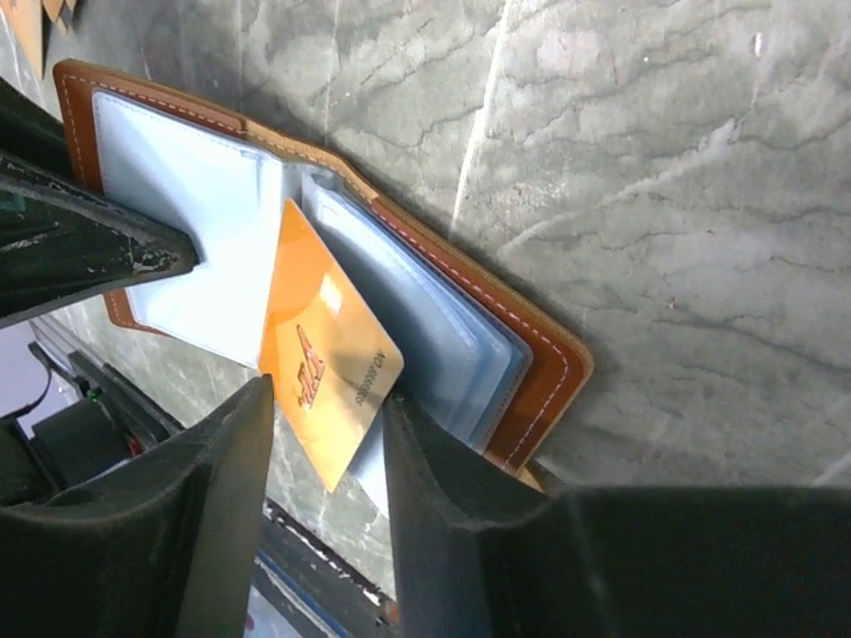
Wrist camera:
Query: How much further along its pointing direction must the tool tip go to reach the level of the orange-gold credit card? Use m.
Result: About 0.005 metres along the axis.
